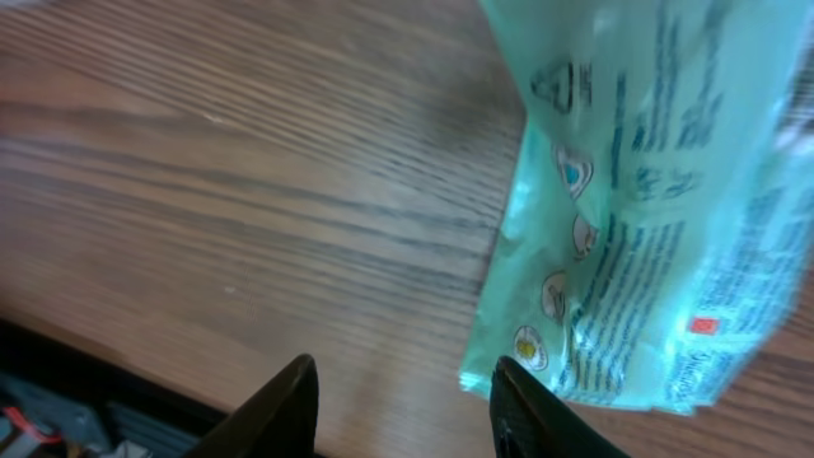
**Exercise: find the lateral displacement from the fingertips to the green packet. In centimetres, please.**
The sideways correction needed to align the end effector with the green packet is 5.3 cm right.

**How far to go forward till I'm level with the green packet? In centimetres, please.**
The fingertips would draw even with the green packet after a forward move of 0.6 cm.

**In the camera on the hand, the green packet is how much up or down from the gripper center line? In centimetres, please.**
Viewed through the wrist-mounted camera, the green packet is displaced vertically from the gripper's boresight by 1.9 cm up.

